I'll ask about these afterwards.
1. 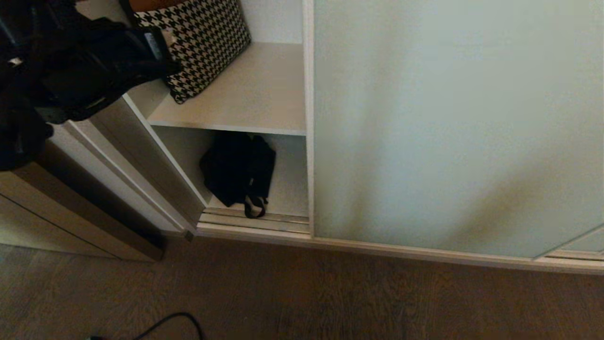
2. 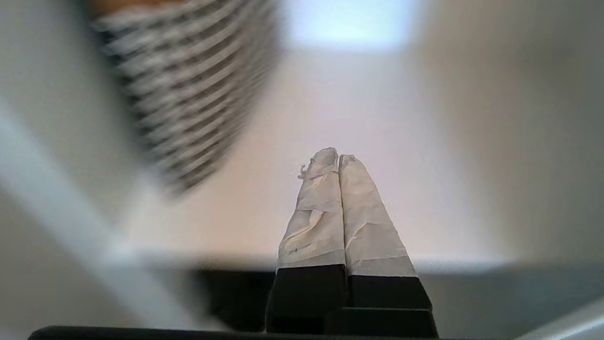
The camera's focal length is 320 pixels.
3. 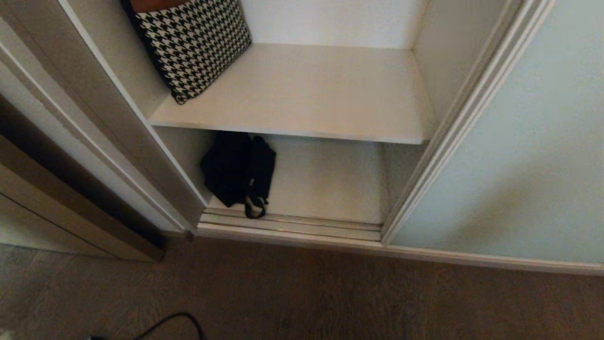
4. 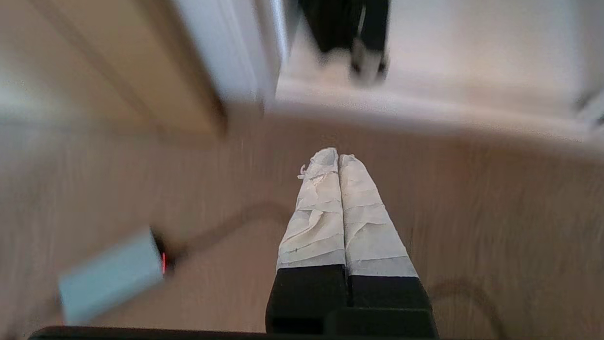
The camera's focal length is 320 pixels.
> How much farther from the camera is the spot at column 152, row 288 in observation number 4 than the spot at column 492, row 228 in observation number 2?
32.4cm.
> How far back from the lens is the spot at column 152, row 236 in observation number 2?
Approximately 37.0cm.
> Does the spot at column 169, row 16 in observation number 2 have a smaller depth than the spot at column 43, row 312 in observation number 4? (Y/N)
Y.
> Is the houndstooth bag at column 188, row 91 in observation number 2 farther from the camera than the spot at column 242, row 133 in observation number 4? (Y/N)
N.
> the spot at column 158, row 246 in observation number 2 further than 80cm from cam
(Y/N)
N.
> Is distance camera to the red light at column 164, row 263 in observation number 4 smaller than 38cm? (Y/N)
N.
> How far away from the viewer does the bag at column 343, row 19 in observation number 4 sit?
Approximately 79.8cm.
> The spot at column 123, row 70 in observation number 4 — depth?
Approximately 58.4cm.
